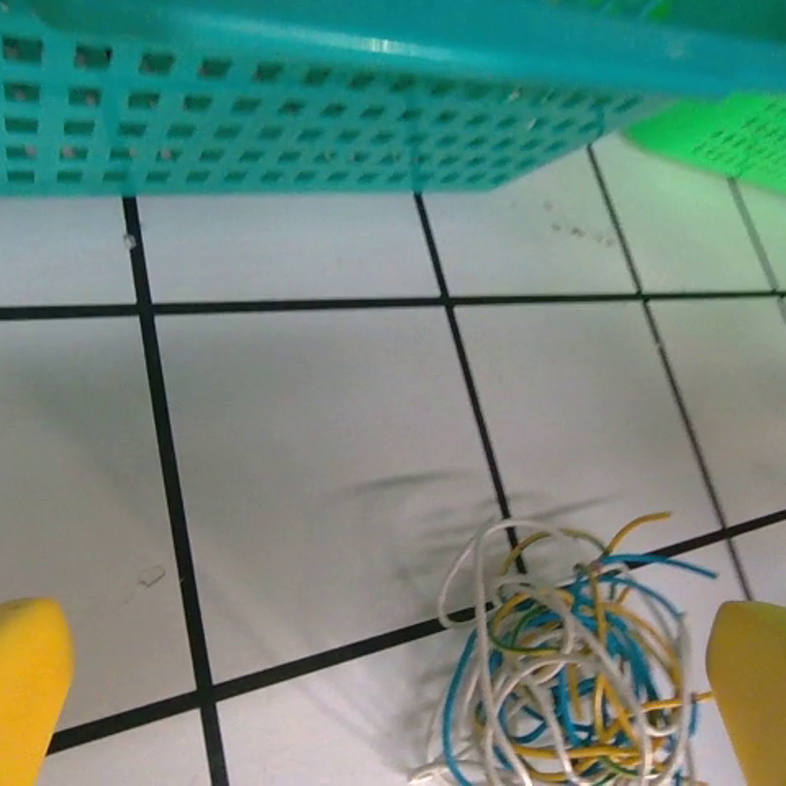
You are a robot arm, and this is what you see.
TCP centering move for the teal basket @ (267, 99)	Left 2.5 cm and up 6.8 cm
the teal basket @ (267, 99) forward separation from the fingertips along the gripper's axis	8.1 cm
